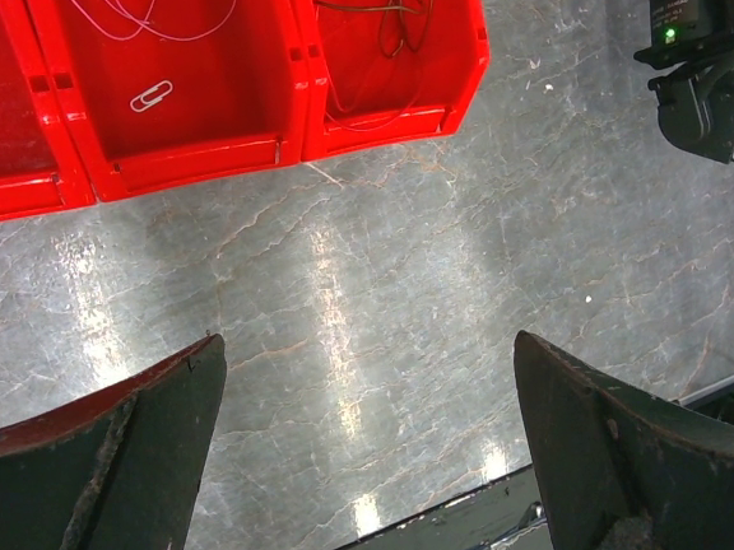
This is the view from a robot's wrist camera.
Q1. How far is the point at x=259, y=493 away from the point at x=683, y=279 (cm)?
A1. Close to 48.8 centimeters.

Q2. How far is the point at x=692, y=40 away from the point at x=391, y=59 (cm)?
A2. Close to 22.6 centimeters.

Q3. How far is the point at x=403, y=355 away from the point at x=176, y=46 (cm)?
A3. Close to 27.4 centimeters.

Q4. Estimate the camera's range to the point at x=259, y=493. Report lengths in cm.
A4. Roughly 37.7 centimeters.

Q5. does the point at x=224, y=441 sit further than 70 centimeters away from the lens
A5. no

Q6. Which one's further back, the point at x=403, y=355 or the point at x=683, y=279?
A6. The point at x=683, y=279, it's more distant.

